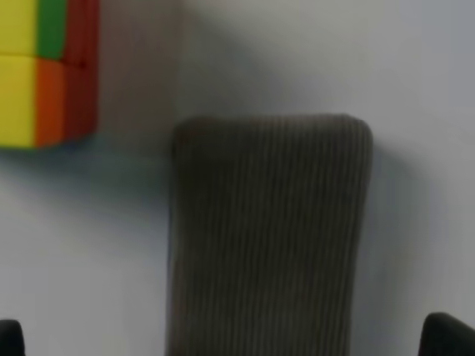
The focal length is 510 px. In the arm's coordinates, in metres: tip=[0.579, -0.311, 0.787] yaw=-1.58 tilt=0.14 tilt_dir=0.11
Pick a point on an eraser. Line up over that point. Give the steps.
Eraser: pixel (267, 251)
Where the gripper would land: (215, 261)
Offset right in the picture: about 0.016 m
Offset up in the picture: about 0.004 m
Picture right, in the arm's axes = (cos(yaw), sin(yaw)) = (cos(-1.58), sin(-1.58)) = (-0.009, -1.000)
Picture up, in the arm's axes = (-sin(yaw), cos(yaw)) = (1.000, -0.009)
Move = offset right * picture right + offset up * picture up = 0.016 * (-0.009, -1.000) + 0.004 * (1.000, -0.009) = (0.004, -0.016) m
Goal = tip + move = (0.579, -0.311) + (0.004, -0.016) = (0.583, -0.327) m
Length of the move = sqrt(0.004^2 + (-0.016)^2) = 0.016 m
Lined up before the move (within 0.02 m)? 0.016 < 0.02, so yes
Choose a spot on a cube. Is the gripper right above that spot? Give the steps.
Cube: pixel (17, 70)
Where the gripper would land: (215, 261)
Offset right in the picture: about -0.045 m
Offset up in the picture: about 0.059 m
Picture right, in the arm's axes = (cos(yaw), sin(yaw)) = (cos(-1.58), sin(-1.58)) = (-0.009, -1.000)
Picture up, in the arm's axes = (-sin(yaw), cos(yaw)) = (1.000, -0.009)
Move = offset right * picture right + offset up * picture up = -0.045 * (-0.009, -1.000) + 0.059 * (1.000, -0.009) = (0.059, 0.044) m
Goal = tip + move = (0.579, -0.311) + (0.059, 0.044) = (0.638, -0.267) m
Length of the move = sqrt(0.059^2 + 0.044^2) = 0.074 m
Lined up (within 0.02 m)? 0.074 >= 0.02, so no
